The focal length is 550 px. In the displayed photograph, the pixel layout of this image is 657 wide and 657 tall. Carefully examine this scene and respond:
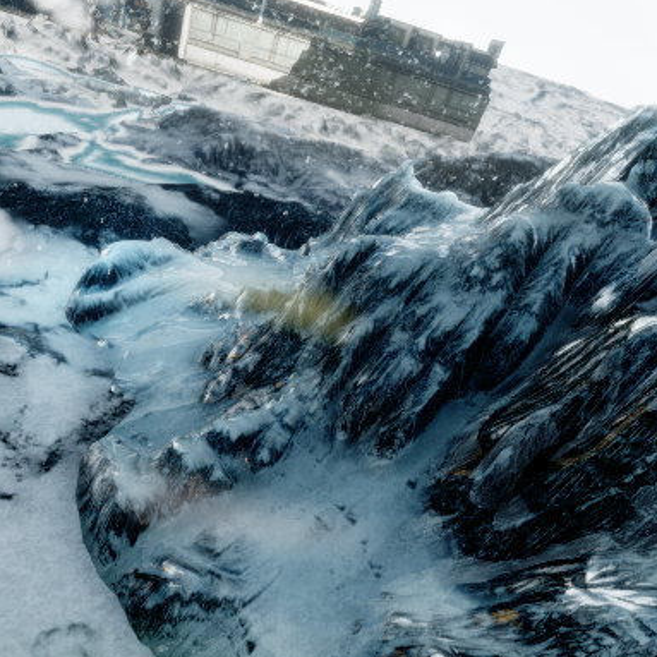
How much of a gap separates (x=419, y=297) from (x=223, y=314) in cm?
372

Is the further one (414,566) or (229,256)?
(229,256)

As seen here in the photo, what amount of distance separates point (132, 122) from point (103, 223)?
1103 centimetres

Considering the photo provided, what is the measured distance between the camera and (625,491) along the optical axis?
3896 millimetres

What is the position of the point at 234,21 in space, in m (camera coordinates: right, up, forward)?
(-5.57, 17.05, 32.45)

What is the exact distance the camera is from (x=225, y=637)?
4.30 metres

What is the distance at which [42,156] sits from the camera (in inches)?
570

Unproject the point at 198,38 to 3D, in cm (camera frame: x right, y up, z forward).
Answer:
(-769, 1638, 3257)

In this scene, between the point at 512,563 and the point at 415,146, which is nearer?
the point at 512,563

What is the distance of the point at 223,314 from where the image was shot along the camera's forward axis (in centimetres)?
850

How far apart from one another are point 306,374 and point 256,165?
14916 mm

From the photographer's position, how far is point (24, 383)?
6.62 meters

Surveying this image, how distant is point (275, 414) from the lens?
5.48 metres

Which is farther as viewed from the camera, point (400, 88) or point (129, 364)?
point (400, 88)

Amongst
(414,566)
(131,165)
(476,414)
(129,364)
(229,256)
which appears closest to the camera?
(414,566)

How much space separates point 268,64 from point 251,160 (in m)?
17.3

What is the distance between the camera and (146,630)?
4510mm

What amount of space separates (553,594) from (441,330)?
2.51 m

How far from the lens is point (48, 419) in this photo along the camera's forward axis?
6.26 m

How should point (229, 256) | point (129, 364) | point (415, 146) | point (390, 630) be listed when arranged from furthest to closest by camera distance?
point (415, 146) → point (229, 256) → point (129, 364) → point (390, 630)

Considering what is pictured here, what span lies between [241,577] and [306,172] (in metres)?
17.4

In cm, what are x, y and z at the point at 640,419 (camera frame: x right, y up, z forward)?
(204, -64, 399)

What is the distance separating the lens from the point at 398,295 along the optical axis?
19.1 feet
